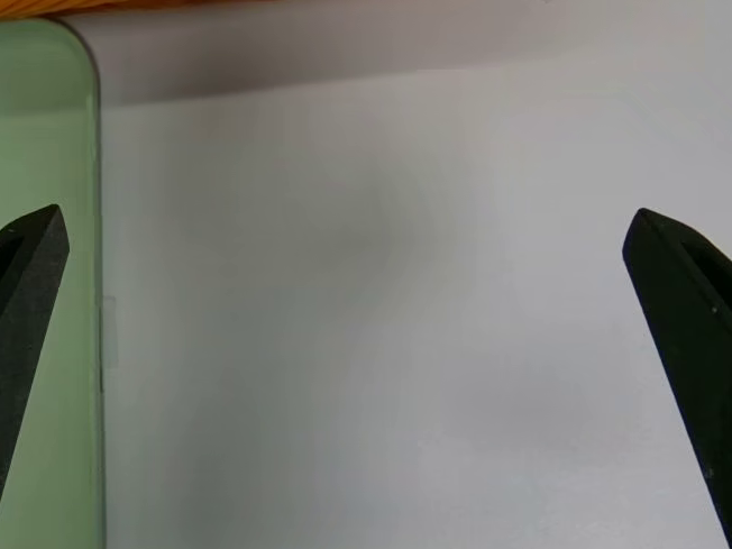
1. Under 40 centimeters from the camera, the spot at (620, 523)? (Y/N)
Y
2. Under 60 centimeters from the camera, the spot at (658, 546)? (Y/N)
Y
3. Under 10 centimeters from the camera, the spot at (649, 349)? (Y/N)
N
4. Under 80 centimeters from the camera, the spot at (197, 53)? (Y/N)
Y
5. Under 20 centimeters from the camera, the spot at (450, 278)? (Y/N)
N
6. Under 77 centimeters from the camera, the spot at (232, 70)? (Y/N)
Y
